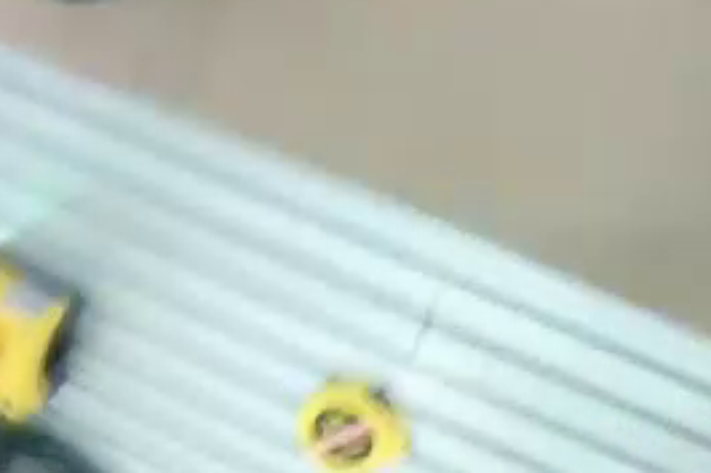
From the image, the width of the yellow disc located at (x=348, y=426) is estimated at 6.1 cm.
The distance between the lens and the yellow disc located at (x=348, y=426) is 56.2 cm.
